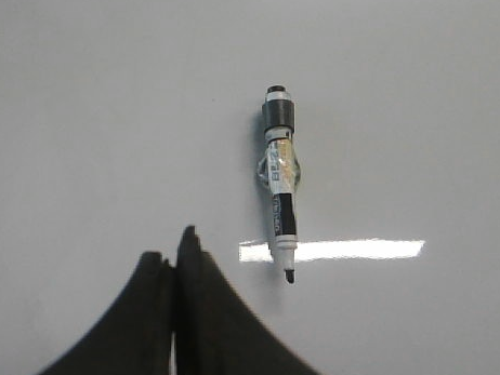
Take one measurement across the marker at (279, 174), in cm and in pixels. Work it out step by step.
Real size ~ 12.8 cm
Edges: (277, 85), (283, 268)
Size in the image = sqrt((283 - 277)**2 + (268 - 85)**2) = 183 px
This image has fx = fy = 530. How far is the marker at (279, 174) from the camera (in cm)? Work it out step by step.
Distance from the camera = focal length * real size / size in the image = 530 * 12.8 / 183 = 37.1 cm
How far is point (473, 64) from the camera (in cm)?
40.2
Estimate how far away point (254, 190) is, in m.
0.39
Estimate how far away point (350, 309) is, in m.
0.36
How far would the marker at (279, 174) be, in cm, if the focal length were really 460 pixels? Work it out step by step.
Distance from the camera = focal length * real size / size in the image = 460 * 12.8 / 183 = 32.2 cm
